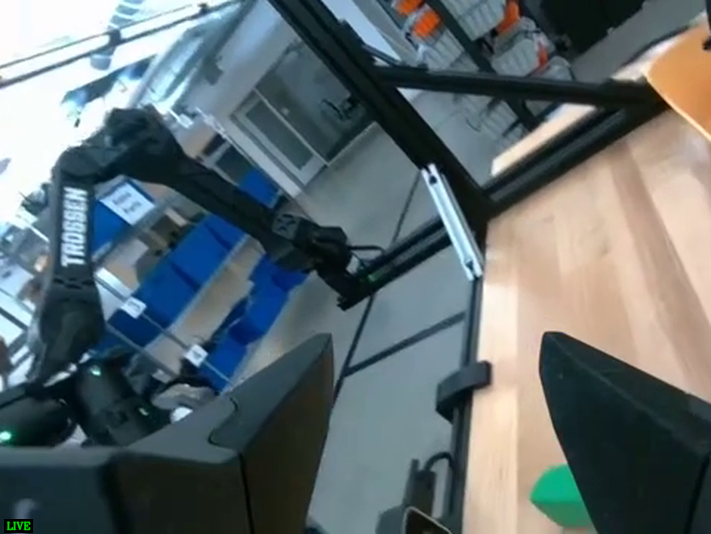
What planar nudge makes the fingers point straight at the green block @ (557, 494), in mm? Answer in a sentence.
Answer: The in-plane displacement between the gripper axis and the green block @ (557, 494) amounts to 79 mm to the right and 145 mm down.
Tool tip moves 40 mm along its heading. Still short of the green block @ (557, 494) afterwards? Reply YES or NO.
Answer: YES
